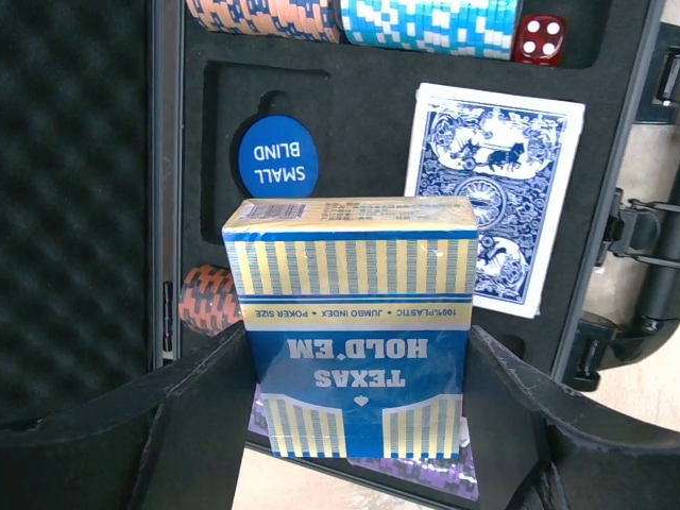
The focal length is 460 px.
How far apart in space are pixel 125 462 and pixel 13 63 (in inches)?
8.96

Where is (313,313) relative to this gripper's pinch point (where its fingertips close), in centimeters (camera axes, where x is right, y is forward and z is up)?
(-1.4, -2.1, 0.9)

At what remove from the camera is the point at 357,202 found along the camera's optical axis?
0.128 metres

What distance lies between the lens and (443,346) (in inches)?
5.06

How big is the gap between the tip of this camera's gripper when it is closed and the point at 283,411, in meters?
0.036

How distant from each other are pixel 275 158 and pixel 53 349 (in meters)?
0.164

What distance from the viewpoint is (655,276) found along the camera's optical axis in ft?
0.666

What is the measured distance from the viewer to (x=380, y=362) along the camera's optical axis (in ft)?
0.440

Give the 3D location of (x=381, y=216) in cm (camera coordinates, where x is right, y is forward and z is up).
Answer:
(1.1, 11.7, 1.0)

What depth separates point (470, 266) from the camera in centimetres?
11.4

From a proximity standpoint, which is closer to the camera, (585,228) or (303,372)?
(303,372)

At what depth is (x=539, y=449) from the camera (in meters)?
0.072

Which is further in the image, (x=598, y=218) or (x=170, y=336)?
(x=170, y=336)

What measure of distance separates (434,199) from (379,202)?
1.5cm

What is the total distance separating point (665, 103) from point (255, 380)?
184mm

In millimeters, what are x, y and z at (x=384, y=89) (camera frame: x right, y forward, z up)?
(19, 197, 71)

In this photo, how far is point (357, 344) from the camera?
5.18 inches

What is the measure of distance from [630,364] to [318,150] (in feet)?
0.669

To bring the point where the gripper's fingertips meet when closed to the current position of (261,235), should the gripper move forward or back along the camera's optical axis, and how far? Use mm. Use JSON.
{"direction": "back", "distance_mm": 31}

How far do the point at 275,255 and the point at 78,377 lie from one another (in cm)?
21.9

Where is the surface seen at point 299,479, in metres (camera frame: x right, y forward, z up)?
(-0.029, 0.336, -0.163)

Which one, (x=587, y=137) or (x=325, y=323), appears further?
(x=587, y=137)

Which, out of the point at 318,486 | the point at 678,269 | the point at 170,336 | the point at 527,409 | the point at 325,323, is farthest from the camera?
the point at 318,486

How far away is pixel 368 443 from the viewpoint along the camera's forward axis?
15.2 cm

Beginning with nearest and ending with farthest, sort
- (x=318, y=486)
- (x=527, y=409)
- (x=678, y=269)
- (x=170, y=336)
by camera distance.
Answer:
(x=527, y=409) → (x=678, y=269) → (x=170, y=336) → (x=318, y=486)

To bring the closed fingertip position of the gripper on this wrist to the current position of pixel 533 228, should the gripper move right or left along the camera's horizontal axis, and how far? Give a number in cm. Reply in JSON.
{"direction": "right", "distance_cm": 7.3}

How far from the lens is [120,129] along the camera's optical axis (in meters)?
0.248
